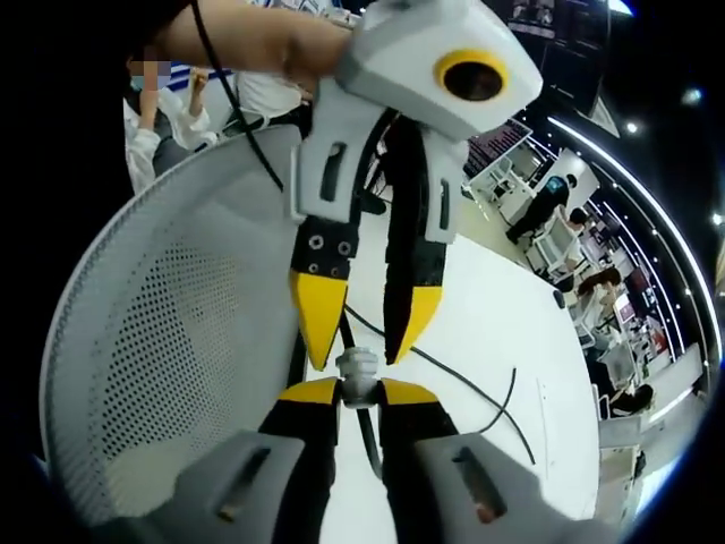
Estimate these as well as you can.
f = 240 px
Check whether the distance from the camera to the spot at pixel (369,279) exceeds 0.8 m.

no

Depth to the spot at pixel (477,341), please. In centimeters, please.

43.8 cm

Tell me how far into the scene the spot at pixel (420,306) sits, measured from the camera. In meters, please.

0.114 m

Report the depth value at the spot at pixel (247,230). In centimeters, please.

19.7 cm

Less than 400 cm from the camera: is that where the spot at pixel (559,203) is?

yes

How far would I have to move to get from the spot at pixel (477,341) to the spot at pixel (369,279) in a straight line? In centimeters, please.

26.0 cm

